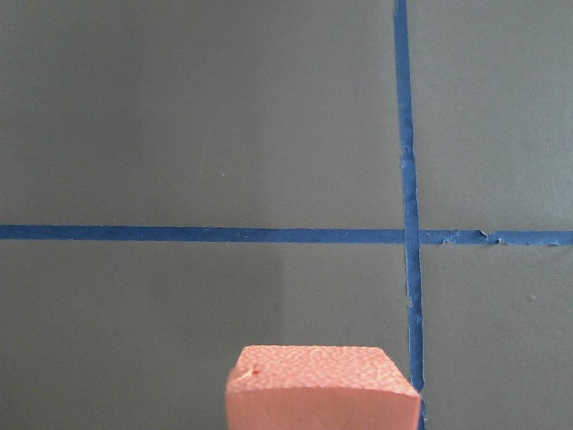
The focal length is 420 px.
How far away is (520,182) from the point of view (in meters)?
0.294

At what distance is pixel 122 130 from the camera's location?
0.963ft

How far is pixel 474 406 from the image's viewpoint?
274mm

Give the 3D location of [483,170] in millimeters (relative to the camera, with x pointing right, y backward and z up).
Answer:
(139, -295, 33)

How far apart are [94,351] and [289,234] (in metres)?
0.150

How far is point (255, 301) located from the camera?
0.918 ft

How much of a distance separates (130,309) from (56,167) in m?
0.112

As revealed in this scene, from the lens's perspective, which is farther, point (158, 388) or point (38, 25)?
point (38, 25)

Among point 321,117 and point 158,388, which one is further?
point 321,117

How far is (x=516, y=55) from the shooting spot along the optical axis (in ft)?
1.004

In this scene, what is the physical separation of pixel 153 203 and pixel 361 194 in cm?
14.4

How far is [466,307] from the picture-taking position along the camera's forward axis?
0.282 meters

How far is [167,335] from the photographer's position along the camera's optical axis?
0.276 metres

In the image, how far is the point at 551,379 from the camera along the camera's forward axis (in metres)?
0.277

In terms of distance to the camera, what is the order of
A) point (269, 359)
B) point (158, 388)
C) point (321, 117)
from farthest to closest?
point (321, 117) > point (158, 388) > point (269, 359)

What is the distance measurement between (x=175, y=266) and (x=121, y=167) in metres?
0.079

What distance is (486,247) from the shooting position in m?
0.287

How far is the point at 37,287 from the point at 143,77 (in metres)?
0.162

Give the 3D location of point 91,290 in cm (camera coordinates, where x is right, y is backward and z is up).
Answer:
(-13.1, -27.9, -4.9)

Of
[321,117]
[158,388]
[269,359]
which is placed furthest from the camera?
[321,117]

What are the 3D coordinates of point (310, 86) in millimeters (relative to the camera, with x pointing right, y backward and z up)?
(17, -300, 94)

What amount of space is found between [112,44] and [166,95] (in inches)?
2.21
